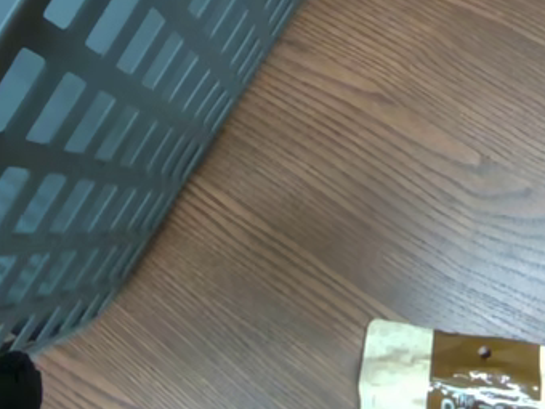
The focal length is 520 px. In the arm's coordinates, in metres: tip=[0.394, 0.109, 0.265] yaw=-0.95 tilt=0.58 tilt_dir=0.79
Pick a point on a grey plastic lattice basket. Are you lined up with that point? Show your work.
Grey plastic lattice basket: pixel (34, 44)
Going straight down, the gripper lands at: (349, 290)
Error right in the picture ≈ -0.079 m
Error up in the picture ≈ 0.080 m
Picture right, in the arm's axes = (cos(yaw), sin(yaw)) = (cos(-0.95), sin(-0.95)) = (0.582, -0.813)
Picture up, in the arm's axes = (-sin(yaw), cos(yaw)) = (0.813, 0.582)
Move = error right · picture right + error up · picture up = -0.079 · (0.582, -0.813) + 0.080 · (0.813, 0.582) = (0.019, 0.111) m
New position = tip + move = (0.394, 0.109) + (0.019, 0.111) = (0.413, 0.220) m
Distance to move = √(0.019² + 0.111²) = 0.113 m
Lined up (within 0.02 m)? 0.113 ≥ 0.02, so no
